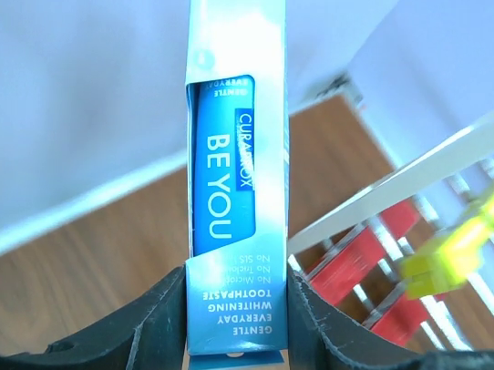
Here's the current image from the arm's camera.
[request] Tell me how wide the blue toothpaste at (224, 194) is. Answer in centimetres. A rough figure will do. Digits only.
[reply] 2
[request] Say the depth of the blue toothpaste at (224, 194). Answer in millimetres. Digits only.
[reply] 132
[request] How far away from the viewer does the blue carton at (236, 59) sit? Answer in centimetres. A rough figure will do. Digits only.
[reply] 13
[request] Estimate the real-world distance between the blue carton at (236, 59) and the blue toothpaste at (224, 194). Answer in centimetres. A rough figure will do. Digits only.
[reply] 5
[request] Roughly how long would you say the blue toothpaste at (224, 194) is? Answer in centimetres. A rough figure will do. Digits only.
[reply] 6
